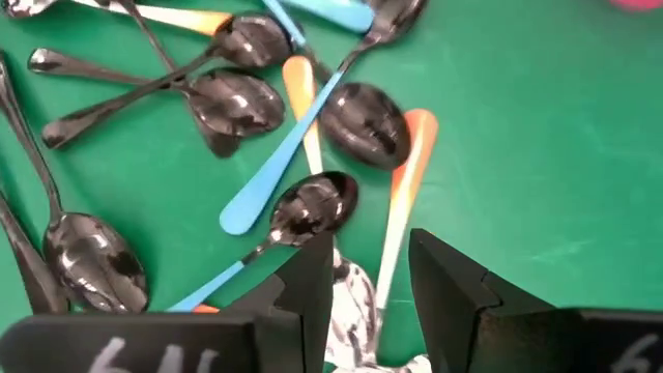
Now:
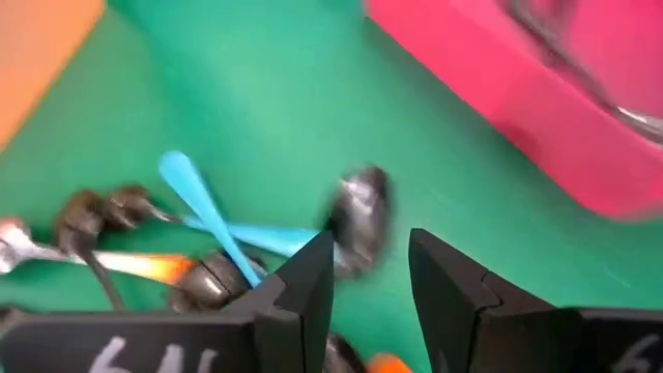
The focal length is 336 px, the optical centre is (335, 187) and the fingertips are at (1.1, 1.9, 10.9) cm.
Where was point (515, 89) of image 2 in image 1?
out of view
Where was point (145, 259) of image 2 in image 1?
[188, 12]
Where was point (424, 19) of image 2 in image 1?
out of view
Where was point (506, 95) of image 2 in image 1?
out of view
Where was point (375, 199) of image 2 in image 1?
out of view
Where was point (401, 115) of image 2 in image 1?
out of view
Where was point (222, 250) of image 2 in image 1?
[268, 12]
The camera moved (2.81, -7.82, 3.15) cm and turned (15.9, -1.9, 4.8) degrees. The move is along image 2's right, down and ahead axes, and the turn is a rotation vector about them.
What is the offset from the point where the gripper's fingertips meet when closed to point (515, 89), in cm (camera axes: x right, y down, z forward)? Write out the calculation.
Match in image 1: out of view, so can't triangulate
Estimated depth ≈ 18.9 cm
Right of the camera = (x − centre x) × depth / focal length = (515 − 335) × 18.9 / 336 = 10.1 cm
Down from the camera = (y − centre y) × depth / focal length = (89 − 187) × 18.9 / 336 = -5.5 cm
Offset = (right, down, depth) − fingertips = (10.1, -5.5, 18.9) − (1.1, 1.9, 10.9) = (9.0, -7.4, 8.0) cm
Between the fingers? no
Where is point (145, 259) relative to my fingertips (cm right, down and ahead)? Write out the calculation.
Match in image 1: (188, 12)
Lens distortion: small
Corrected for the turn = (188, 12) rotated by (-15.9, 1.9, -4.8) degrees = (205, 130)
Parallax in y = 130 − 259 = -129 px
Pixels from centre = 130 − 187 = -57 px
Depth = (focal length × move down − pixels from centre × move ahead) / parallax = (336 × (-7.82) − (-57) × 3.15) / (-129) = (-2627.52 − (-179.55)) / (-129) = -2447.97 / (-129) = 19.0 cm
Right of the camera ≈ -10.9 cm
Down from the camera ≈ 4.1 cm
Offset = (right, down, depth) − fingertips = (-10.9, 4.1, 19.0) − (1.1, 1.9, 10.9) = (-12.0, 2.2, 8.1) cm
Between the fingers? no
